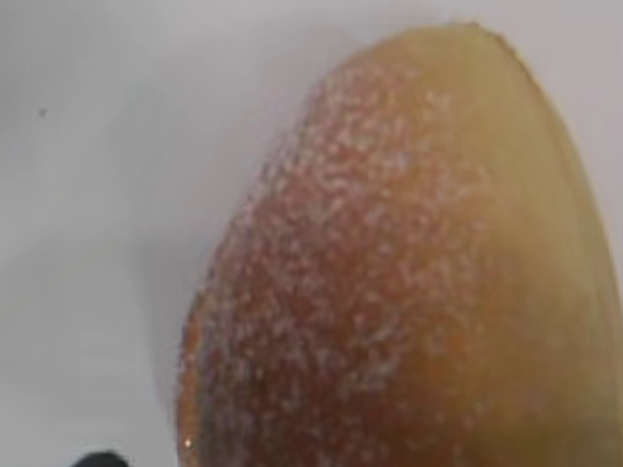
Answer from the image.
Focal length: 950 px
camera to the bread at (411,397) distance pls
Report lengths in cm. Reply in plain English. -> Seen from the camera, the bread at (411,397) lies at a depth of 10.3 cm.
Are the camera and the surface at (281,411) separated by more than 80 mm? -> Yes
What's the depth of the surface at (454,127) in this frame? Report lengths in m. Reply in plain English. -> The range from the camera to the surface at (454,127) is 0.112 m.
